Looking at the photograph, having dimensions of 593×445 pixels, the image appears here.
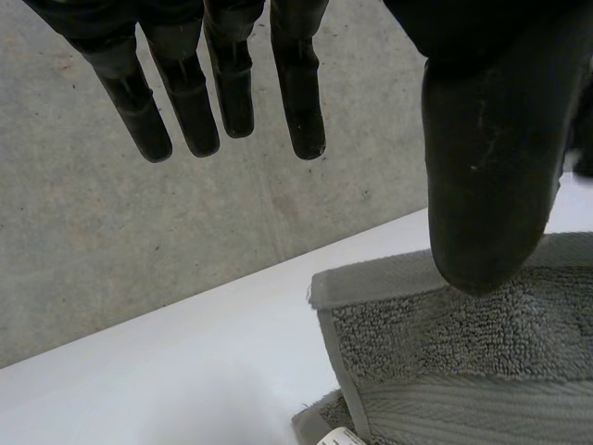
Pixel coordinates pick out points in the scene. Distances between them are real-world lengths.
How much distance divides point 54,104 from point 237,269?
1.271 ft

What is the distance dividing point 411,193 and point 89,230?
2.078 feet

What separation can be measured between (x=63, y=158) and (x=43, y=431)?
1.228 feet

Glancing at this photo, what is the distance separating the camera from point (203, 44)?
610 millimetres

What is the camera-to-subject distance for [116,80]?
131mm

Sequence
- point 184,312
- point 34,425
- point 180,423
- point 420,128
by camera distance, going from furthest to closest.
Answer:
point 420,128 → point 184,312 → point 34,425 → point 180,423

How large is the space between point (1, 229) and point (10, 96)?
19.2 cm

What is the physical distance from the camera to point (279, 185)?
687 mm

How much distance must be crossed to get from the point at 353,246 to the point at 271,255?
6.13 inches

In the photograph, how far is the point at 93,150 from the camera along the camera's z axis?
0.562 m

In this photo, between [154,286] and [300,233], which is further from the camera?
[300,233]

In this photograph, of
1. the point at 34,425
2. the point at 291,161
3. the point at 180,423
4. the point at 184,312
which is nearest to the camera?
the point at 180,423

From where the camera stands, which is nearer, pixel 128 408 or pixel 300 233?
pixel 128 408

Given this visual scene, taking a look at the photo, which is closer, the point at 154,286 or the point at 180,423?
the point at 180,423

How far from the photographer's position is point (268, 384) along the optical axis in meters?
0.346

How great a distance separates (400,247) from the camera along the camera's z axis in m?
0.630

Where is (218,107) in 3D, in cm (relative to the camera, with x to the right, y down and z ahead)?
(-13.7, -20.5, 62.8)

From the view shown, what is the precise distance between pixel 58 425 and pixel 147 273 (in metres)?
0.277

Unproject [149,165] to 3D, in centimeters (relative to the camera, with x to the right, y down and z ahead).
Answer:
(-24.3, -9.9, 59.6)

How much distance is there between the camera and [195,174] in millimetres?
626

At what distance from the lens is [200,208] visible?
0.634 meters

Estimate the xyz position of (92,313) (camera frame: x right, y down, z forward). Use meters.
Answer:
(-0.332, 0.143, 0.584)

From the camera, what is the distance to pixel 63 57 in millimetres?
536
